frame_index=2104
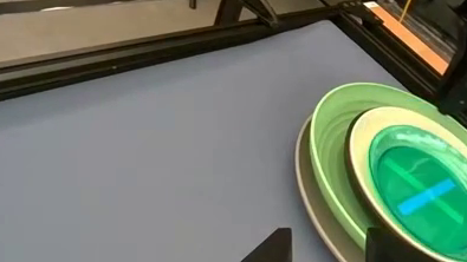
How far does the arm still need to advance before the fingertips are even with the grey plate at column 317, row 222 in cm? Approx. 18.8 cm
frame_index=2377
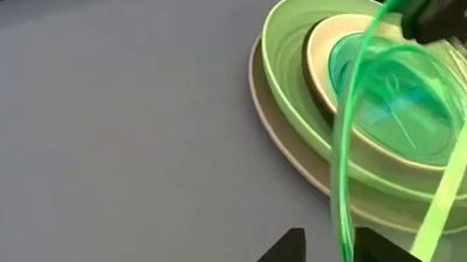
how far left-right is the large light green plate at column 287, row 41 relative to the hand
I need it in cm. Left 1.5 cm
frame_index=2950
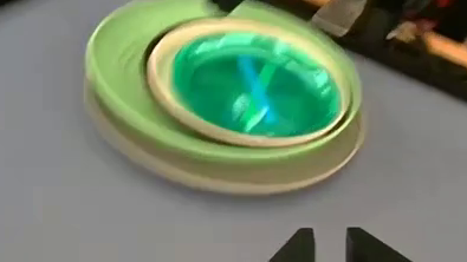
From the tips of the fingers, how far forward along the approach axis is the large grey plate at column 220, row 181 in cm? Approx. 18.3 cm
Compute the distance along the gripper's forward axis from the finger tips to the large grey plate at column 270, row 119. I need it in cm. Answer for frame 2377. Approx. 19.9 cm
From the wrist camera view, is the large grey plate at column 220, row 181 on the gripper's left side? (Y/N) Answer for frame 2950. Y
